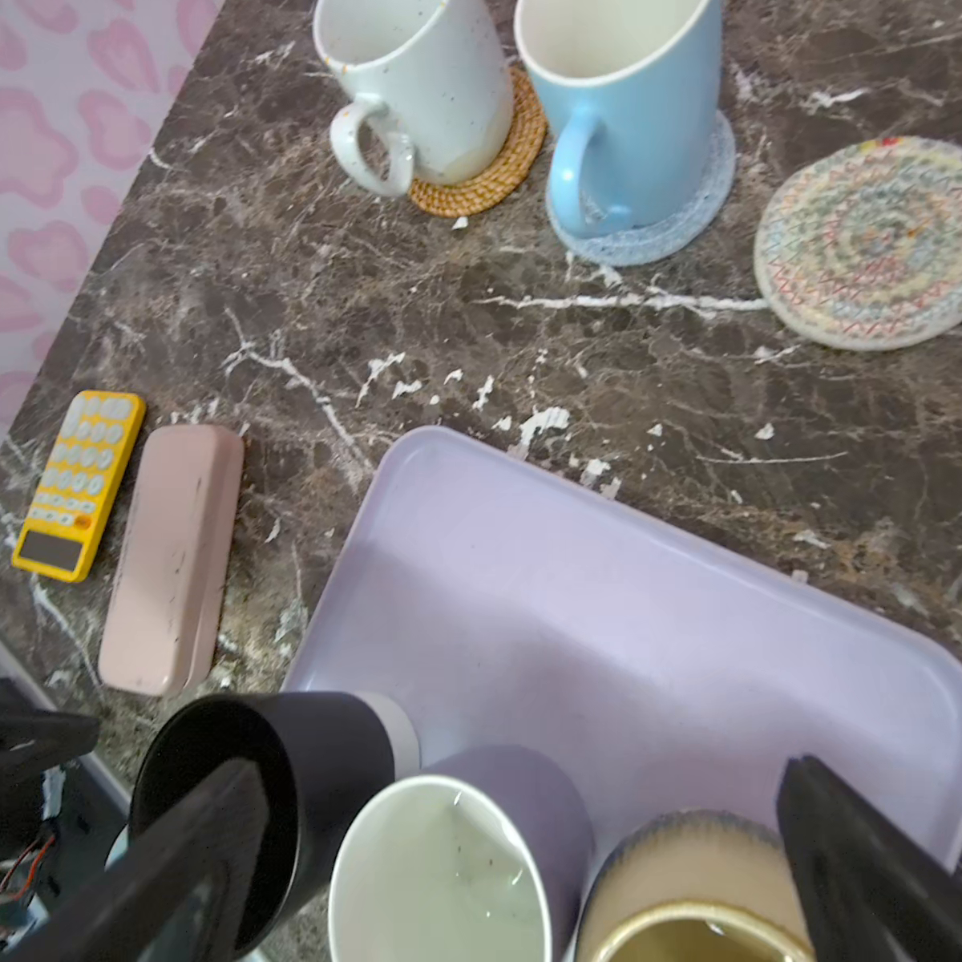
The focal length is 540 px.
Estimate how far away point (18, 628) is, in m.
0.434
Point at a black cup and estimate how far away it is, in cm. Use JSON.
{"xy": [315, 739], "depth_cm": 21.8}
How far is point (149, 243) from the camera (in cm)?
47.8
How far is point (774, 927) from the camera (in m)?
0.152
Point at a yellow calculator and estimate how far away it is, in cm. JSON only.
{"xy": [80, 483], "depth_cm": 41.9}
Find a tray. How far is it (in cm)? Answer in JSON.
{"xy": [545, 619], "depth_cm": 28.2}
